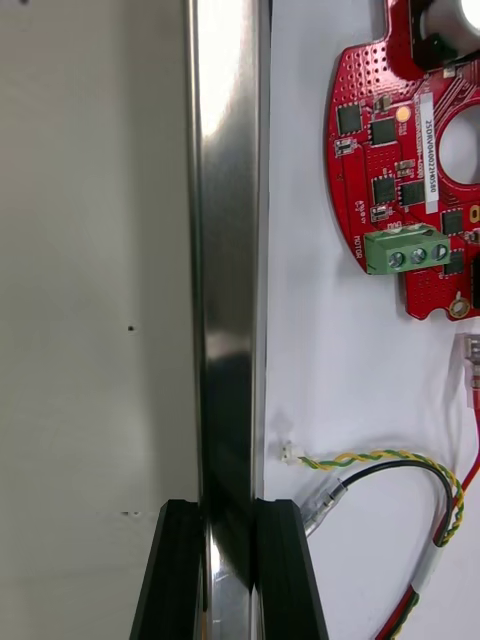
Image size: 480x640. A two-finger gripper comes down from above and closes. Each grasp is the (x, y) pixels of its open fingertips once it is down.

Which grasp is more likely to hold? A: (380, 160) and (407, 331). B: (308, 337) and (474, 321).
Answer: A

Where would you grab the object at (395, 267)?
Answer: [[399, 195], [407, 297]]

